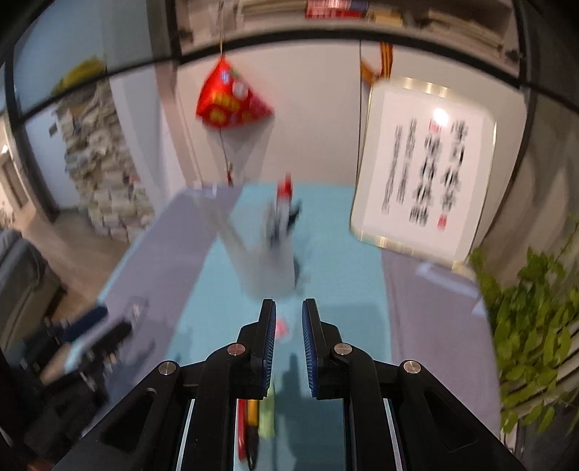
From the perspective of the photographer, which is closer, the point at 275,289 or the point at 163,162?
the point at 275,289

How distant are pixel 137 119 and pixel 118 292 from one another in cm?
57.8

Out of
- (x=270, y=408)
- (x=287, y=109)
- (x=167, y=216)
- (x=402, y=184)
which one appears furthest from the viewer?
(x=287, y=109)

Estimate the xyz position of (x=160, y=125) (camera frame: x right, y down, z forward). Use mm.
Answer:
(-392, -341, 553)

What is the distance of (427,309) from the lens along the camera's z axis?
0.758ft

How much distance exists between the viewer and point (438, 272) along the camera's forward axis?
26.8cm

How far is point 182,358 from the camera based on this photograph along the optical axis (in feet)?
0.686

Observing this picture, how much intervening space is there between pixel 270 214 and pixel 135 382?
250 mm

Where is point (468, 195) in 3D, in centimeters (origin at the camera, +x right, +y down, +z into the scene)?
(24.3, -5.8, 23.6)

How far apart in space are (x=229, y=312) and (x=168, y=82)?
661 mm

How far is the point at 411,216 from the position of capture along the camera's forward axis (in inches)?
11.20

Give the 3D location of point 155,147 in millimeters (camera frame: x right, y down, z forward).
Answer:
(-434, -292, 610)

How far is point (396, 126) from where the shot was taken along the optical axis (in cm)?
26.2

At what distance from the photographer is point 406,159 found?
0.882ft

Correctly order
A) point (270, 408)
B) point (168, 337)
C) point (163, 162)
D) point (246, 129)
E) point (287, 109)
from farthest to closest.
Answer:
1. point (163, 162)
2. point (246, 129)
3. point (287, 109)
4. point (168, 337)
5. point (270, 408)

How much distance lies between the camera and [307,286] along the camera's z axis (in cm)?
27.7

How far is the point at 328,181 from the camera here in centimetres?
66.1

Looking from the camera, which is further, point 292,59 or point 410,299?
point 292,59

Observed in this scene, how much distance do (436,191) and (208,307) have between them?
0.337 metres

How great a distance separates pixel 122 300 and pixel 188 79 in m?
0.603

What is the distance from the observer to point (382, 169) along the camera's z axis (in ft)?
0.950

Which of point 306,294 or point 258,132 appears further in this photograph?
point 258,132

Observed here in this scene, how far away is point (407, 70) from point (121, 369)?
78.0 cm
